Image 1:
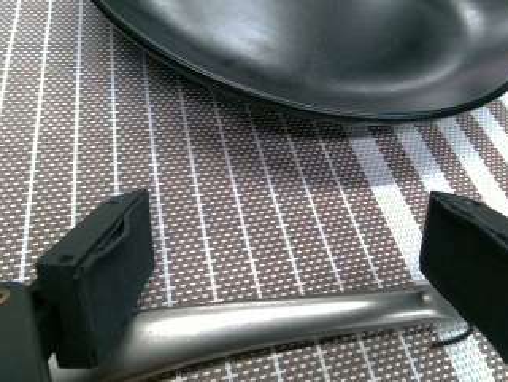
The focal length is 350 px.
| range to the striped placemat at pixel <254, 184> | 121 millimetres |
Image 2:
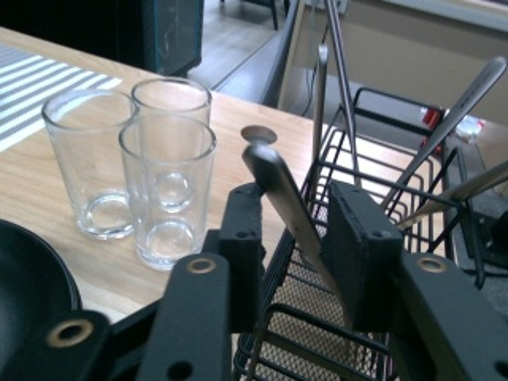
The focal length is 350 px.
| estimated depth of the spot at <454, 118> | 230 millimetres |
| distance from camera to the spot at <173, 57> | 1855 millimetres |
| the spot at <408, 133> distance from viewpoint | 1965 millimetres |
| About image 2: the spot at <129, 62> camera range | 1499 millimetres |
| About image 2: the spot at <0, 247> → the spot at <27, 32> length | 1567 millimetres |
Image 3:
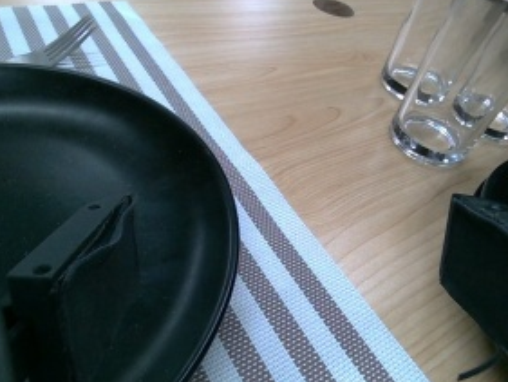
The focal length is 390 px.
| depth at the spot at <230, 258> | 158 millimetres |
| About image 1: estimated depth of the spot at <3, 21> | 146 millimetres |
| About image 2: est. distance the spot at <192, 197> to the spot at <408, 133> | 1994 millimetres |
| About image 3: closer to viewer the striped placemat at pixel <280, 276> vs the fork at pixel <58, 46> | the striped placemat |
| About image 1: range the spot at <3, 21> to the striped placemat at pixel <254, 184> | 130 millimetres |
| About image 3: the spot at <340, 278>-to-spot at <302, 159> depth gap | 57 millimetres |
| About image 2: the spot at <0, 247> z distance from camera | 247 millimetres |
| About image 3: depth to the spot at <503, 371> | 176 millimetres |
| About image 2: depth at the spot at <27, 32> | 1439 millimetres |
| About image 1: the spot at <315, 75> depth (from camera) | 147 millimetres |
